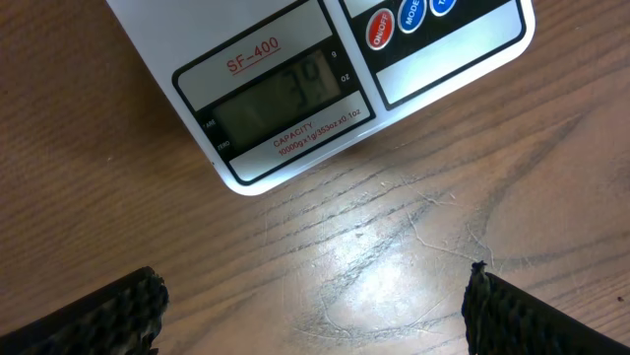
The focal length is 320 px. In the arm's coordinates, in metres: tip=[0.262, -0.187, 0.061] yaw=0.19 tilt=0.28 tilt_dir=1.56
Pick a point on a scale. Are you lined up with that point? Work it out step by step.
Scale: at (287, 75)
Spot straight below the gripper: (307, 216)
Gap right in the picture ≈ -0.009 m
Gap up in the picture ≈ 0.068 m
Picture right, in the arm's axes = (cos(yaw), sin(yaw)) = (cos(0.19), sin(0.19)) = (0.982, 0.189)
Picture up, in the arm's axes = (-sin(yaw), cos(yaw)) = (-0.189, 0.982)
Move = gap right × picture right + gap up × picture up = -0.009 × (0.982, 0.189) + 0.068 × (-0.189, 0.982) = (-0.022, 0.065) m
Goal = tip + move = (0.262, -0.187) + (-0.022, 0.065) = (0.240, -0.122) m
Distance to move = √((-0.022)² + 0.065²) = 0.069 m
Lined up (within 0.02 m)? 0.069 ≥ 0.02, so no
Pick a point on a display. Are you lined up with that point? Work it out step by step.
Display: at (268, 106)
Spot straight below the gripper: (307, 216)
Gap right in the picture ≈ -0.018 m
Gap up in the picture ≈ 0.055 m
Picture right, in the arm's axes = (cos(yaw), sin(yaw)) = (cos(0.19), sin(0.19)) = (0.982, 0.189)
Picture up, in the arm's axes = (-sin(yaw), cos(yaw)) = (-0.189, 0.982)
Move = gap right × picture right + gap up × picture up = -0.018 × (0.982, 0.189) + 0.055 × (-0.189, 0.982) = (-0.028, 0.051) m
Goal = tip + move = (0.262, -0.187) + (-0.028, 0.051) = (0.234, -0.136) m
Distance to move = √((-0.028)² + 0.051²) = 0.058 m
Lined up (within 0.02 m)? 0.058 ≥ 0.02, so no
